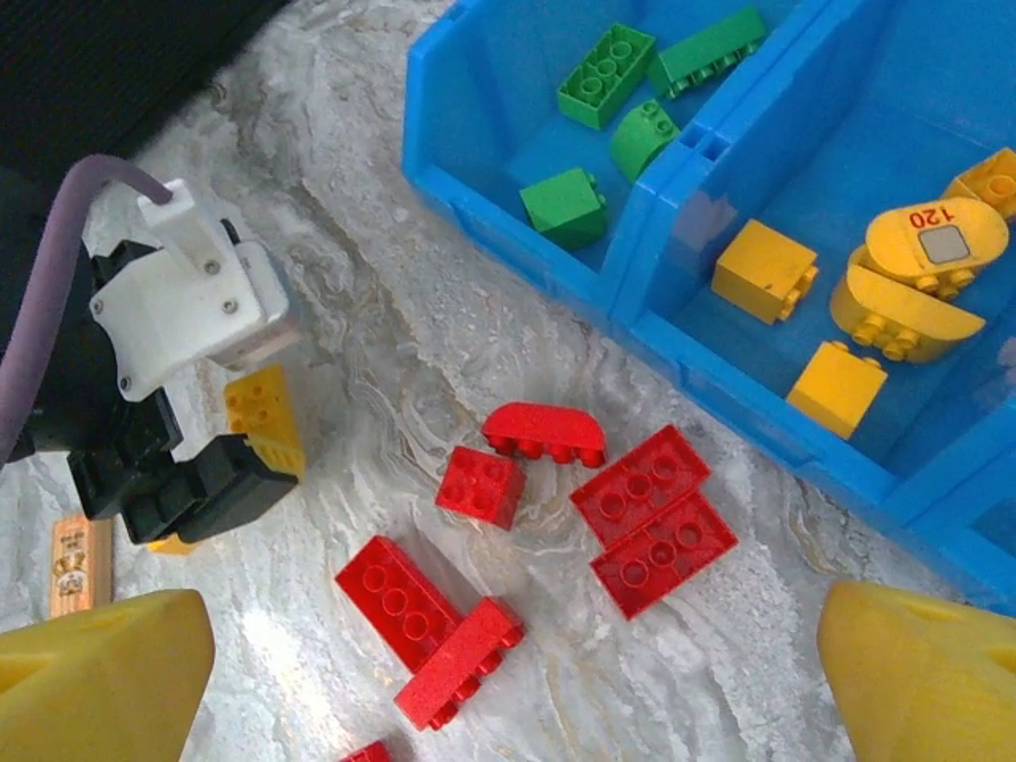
Query: Of the two sideways gaps around the blue bin at (865, 102), is the gap to the left border the smaller one?
Result: no
Query: In a left-to-right mirrored copy of this picture, which half holds the part of the blue bin at (865, 102): right or left?
Result: left
